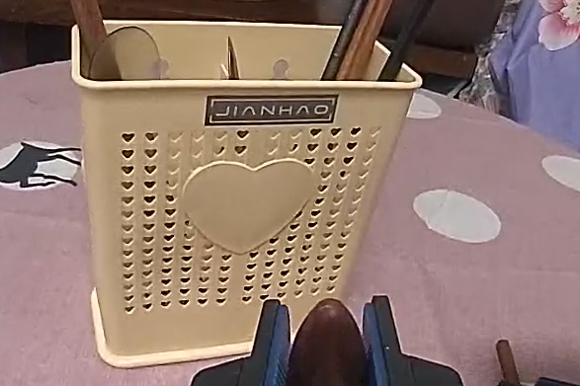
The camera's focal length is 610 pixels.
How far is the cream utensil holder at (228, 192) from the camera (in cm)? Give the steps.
Real span ≈ 12.7 cm
Opposite edges: (87, 198), (383, 174)
Span in pixels = √((383 - 87)² + (198 - 174)²) = 297 px
Distance from the camera = focal length · real span / span in pixels = 610 · 12.7 / 297 = 26.1 cm
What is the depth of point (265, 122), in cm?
23.1
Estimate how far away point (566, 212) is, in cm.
48.9
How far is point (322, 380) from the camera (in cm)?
11.2
